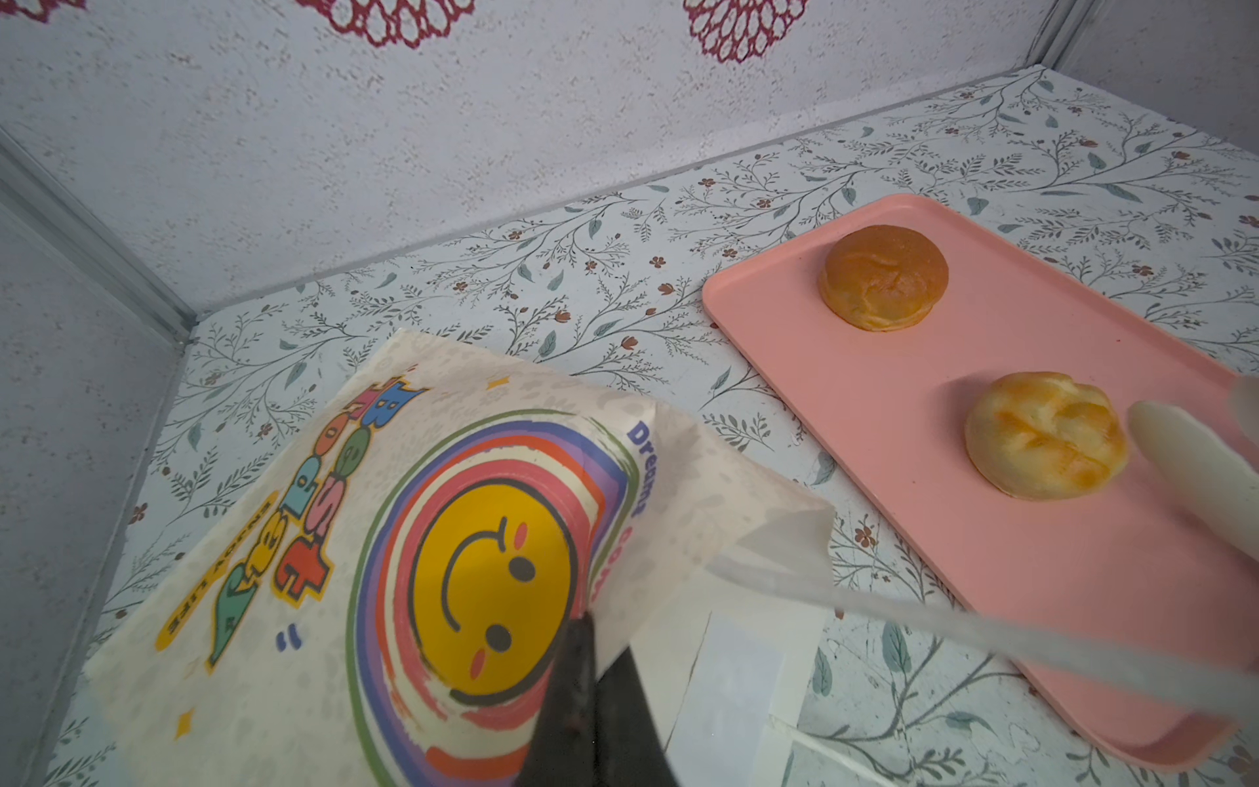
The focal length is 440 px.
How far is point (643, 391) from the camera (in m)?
0.373
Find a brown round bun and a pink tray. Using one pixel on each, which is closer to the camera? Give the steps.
Brown round bun: at (885, 271), depth ~ 35.0 cm
Pink tray: at (1108, 566), depth ~ 25.9 cm
Depths: 25.9 < 35.0
Closer: pink tray
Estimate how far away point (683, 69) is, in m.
0.516
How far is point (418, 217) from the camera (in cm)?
54.1
